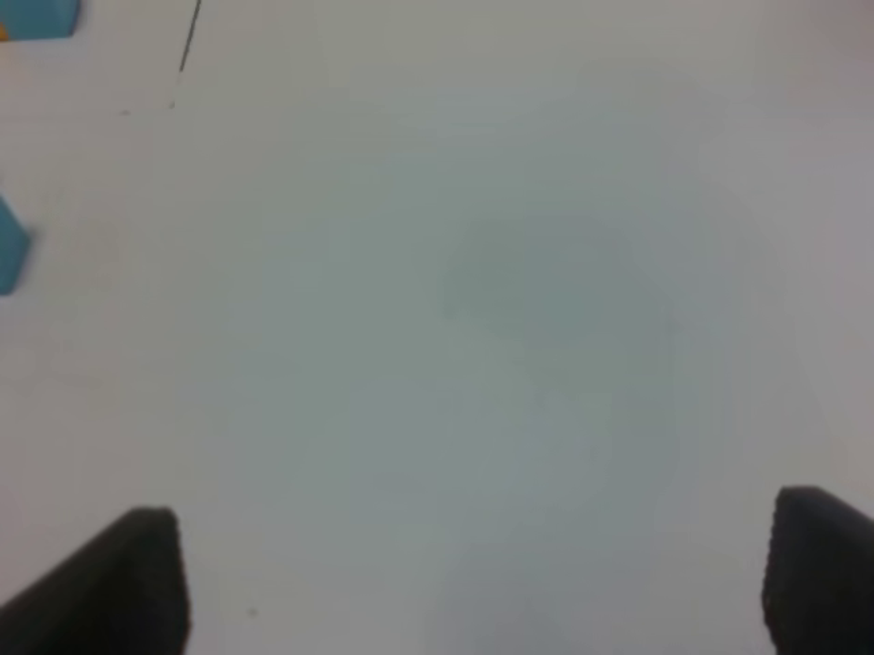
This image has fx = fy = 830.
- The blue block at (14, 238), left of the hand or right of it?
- left
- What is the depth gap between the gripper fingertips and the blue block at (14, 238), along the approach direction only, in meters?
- 0.337 m
